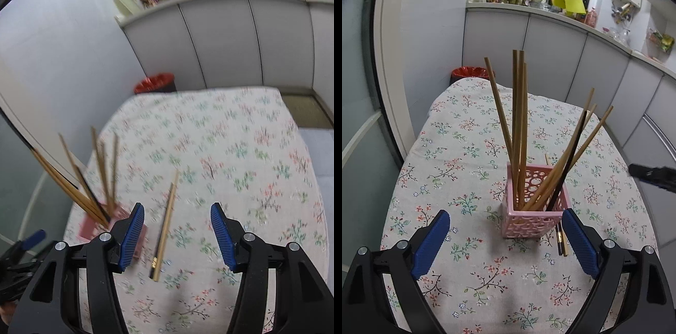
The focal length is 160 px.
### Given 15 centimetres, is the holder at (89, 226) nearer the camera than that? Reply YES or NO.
NO

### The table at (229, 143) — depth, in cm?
34.4 centimetres or so.

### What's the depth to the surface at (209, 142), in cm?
The depth is 36.9 centimetres.

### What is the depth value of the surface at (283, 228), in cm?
That's 19.2 centimetres.

